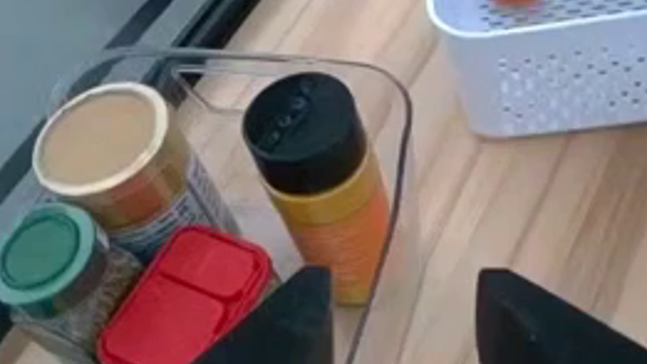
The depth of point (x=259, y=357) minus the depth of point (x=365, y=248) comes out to -26.6 centimetres.
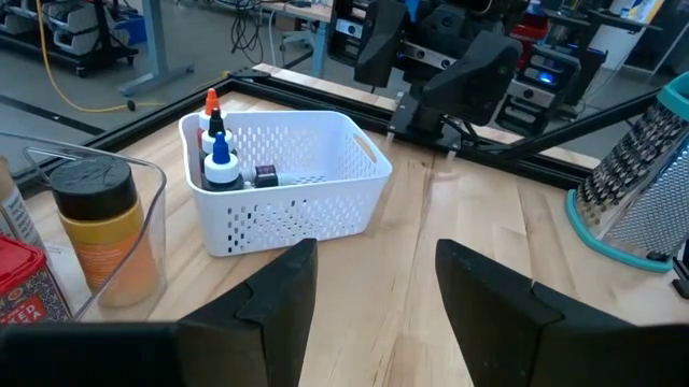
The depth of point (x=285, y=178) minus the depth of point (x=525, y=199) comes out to -7.2 centimetres.
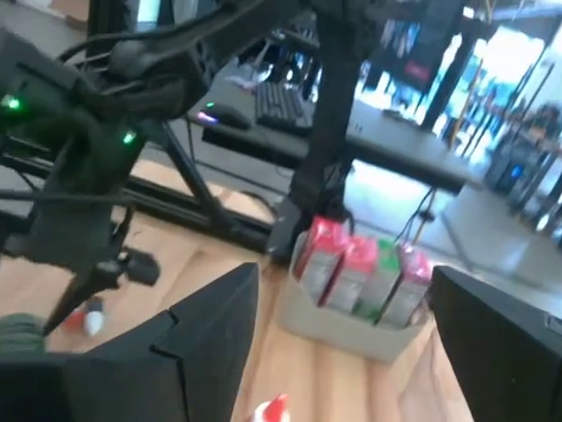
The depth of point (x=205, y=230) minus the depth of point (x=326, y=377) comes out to 18.0 centimetres.
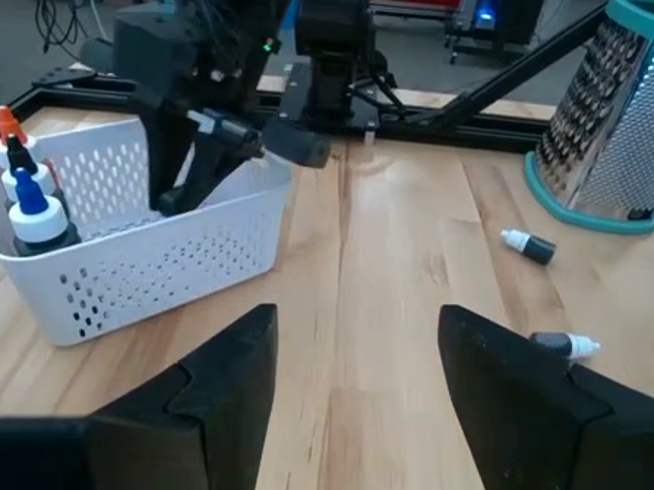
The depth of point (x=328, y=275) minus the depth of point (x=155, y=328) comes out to 5.9 centimetres.
